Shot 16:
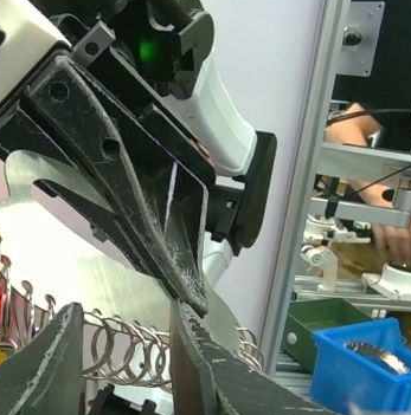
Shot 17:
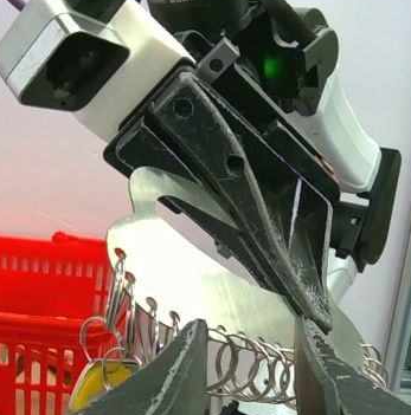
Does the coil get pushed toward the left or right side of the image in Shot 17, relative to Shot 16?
right
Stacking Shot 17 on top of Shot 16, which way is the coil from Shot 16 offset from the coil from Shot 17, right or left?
left
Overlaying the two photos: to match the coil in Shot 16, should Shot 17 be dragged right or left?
left
